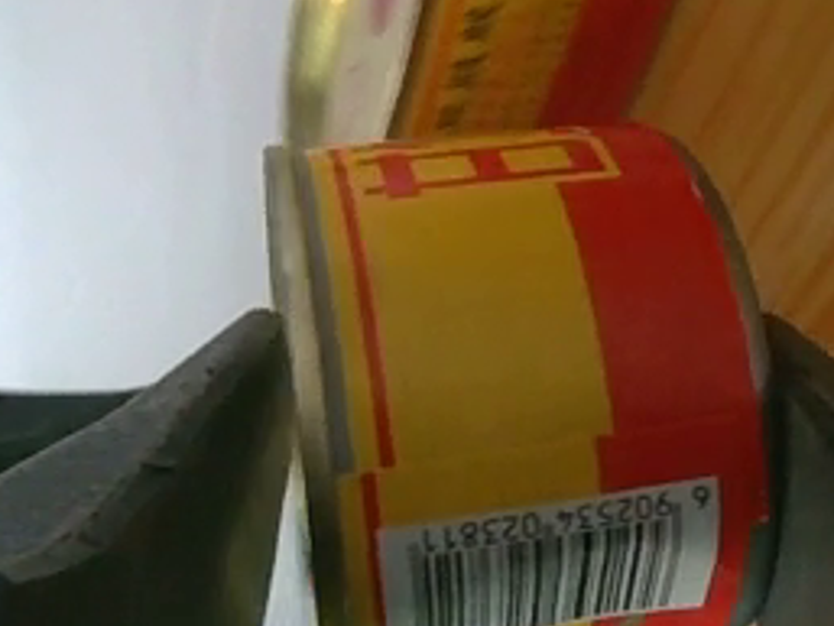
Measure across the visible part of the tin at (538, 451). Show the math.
True span ≈ 4.3 cm
Opposite edges: (304, 477), (762, 427)
Span in the image = √((762 − 304)² + (477 − 427)²) = 461 px
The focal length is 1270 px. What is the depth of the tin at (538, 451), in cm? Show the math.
Depth = focal length × true span / span in the image = 1270 × 4.3 / 461 = 11.8 cm
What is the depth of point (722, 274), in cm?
12.3
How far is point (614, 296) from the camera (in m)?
0.119
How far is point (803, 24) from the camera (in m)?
0.168
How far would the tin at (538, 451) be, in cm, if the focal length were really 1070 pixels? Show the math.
Depth = focal length × true span / span in the image = 1070 × 4.3 / 461 = 10.0 cm
